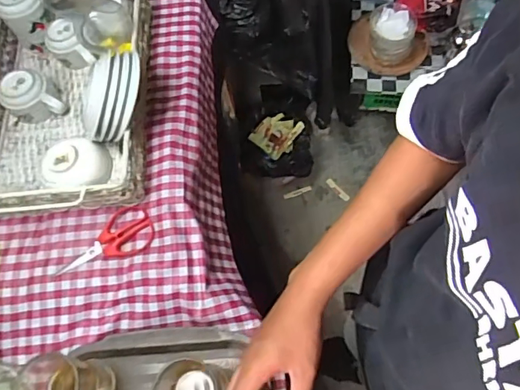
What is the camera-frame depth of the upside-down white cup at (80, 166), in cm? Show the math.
Edge pixels: (41, 163), (112, 163)
Real span parallel to the image plane ≈ 11.3 cm
Span in pixels = 112 − 41 = 71 px
Focal length ≈ 480 px
Distance from the camera = focal length × real span ÷ span in pixels = 480 × 11.3 ÷ 71 = 76.4 cm
